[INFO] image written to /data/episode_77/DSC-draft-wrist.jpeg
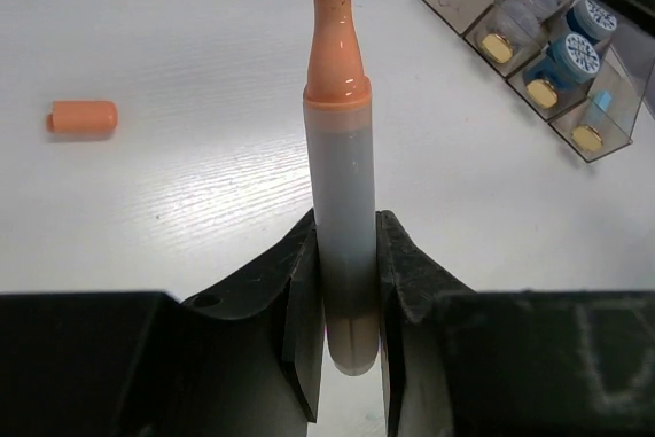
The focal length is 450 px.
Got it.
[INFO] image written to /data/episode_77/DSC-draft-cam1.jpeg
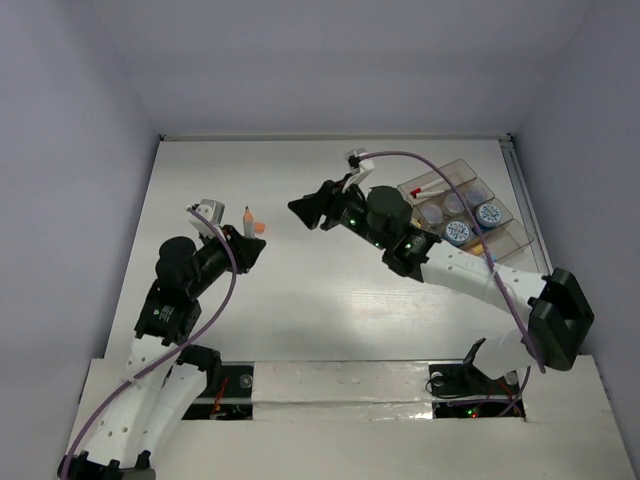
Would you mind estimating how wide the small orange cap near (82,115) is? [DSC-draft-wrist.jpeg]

about 0.024 meters

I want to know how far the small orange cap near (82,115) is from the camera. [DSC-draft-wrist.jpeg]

about 0.318 meters

